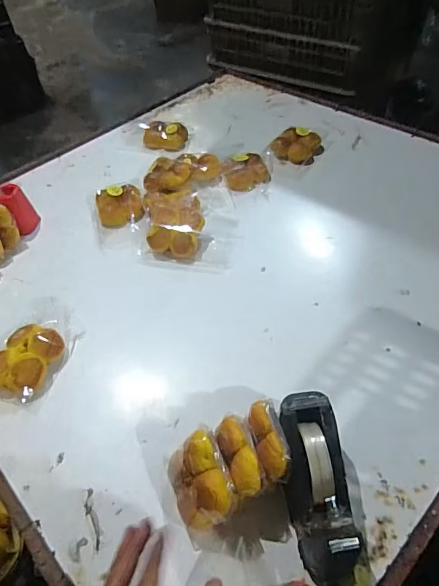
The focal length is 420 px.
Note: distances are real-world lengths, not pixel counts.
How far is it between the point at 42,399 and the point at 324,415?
45.9cm

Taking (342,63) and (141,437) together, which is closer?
(141,437)

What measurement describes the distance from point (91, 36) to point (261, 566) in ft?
8.803

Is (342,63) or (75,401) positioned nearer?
(75,401)

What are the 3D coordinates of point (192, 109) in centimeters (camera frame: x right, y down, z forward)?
(-8.4, -57.1, 130.3)

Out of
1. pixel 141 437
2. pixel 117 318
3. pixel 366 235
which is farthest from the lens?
pixel 366 235

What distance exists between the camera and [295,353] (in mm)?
721

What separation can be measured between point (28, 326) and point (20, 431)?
0.184 metres

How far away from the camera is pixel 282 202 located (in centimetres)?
96.9

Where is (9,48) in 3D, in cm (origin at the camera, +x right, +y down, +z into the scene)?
(-84.4, -97.9, 168.1)

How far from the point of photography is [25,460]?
0.645 m

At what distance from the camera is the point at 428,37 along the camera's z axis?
6.484 feet

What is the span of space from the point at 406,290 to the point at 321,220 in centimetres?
24.4

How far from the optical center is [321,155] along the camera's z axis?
42.03 inches

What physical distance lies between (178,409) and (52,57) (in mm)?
2323

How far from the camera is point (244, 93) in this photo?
4.380 feet

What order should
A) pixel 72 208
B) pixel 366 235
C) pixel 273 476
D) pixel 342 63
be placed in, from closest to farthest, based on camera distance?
pixel 273 476 < pixel 366 235 < pixel 72 208 < pixel 342 63

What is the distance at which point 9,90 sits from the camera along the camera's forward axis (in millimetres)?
1730

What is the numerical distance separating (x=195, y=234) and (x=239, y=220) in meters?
0.125

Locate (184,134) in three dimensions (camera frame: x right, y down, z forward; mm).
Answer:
(-100, -447, 1183)

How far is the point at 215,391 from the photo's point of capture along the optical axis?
69.0 cm

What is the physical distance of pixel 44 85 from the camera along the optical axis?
2.104 metres

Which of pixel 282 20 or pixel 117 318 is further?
pixel 282 20
